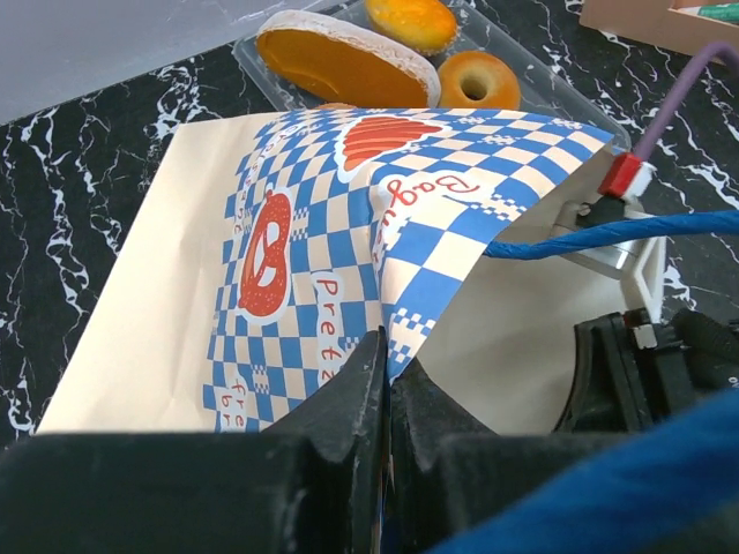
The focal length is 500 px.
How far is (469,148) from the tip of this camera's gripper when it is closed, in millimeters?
73

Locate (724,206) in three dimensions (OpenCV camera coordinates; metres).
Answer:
(0.315, -0.063, 0.423)

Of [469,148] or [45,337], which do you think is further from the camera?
[45,337]

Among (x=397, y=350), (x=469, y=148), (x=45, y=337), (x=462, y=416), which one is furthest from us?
(x=45, y=337)

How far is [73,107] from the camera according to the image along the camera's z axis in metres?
0.578

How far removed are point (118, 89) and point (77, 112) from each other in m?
0.051

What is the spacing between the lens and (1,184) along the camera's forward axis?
542 mm

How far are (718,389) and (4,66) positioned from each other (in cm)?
70.0

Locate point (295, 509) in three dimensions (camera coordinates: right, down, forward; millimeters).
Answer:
(-5, 17, 35)

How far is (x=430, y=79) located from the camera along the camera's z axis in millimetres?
451

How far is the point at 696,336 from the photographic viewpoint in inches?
7.72

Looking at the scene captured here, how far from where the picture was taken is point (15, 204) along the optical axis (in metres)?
0.527

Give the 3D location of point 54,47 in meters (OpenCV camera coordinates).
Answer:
(-0.341, -0.249, 0.556)

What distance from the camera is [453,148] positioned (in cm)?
17.0

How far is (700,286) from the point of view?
1.299 feet

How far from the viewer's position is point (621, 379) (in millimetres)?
198

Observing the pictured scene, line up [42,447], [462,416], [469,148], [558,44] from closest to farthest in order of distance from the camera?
[42,447] → [462,416] → [469,148] → [558,44]

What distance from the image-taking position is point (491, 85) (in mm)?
463

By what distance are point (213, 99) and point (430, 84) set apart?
0.250m

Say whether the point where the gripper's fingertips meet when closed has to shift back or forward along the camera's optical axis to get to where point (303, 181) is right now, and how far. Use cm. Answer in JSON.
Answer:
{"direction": "forward", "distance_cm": 4.0}

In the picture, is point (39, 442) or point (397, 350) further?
point (397, 350)

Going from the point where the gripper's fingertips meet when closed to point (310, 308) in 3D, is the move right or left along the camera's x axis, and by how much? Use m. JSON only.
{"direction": "left", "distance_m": 0.026}

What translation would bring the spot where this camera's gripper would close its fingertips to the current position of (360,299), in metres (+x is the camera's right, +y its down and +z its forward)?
(-0.008, -0.013, 0.007)

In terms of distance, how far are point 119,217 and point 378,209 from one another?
1.430ft

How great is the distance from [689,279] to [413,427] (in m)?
0.413

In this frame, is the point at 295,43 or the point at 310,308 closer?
the point at 310,308

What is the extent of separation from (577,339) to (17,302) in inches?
19.41
